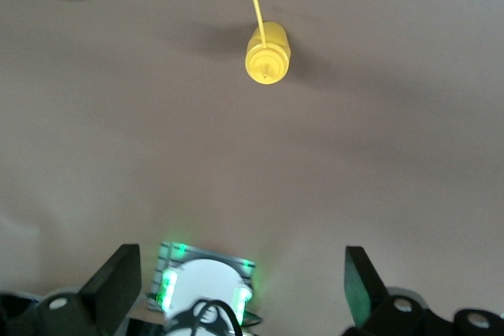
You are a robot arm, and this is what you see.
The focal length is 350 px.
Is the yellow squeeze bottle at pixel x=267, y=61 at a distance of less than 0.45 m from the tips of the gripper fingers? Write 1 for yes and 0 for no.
1
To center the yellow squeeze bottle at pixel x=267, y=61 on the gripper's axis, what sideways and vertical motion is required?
right by 0.012 m and up by 0.104 m
